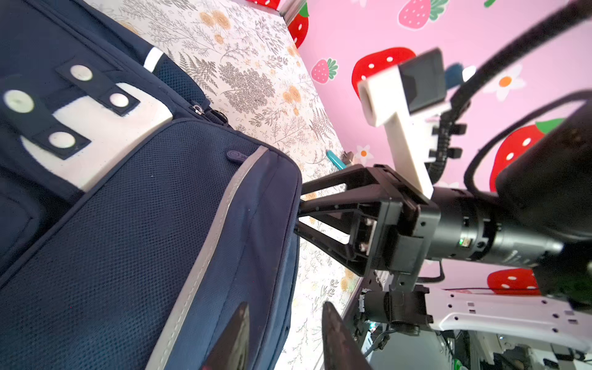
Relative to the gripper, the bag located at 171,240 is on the left.
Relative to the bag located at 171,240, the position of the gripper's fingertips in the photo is lower.
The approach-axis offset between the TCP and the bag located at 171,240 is 0.071 metres.
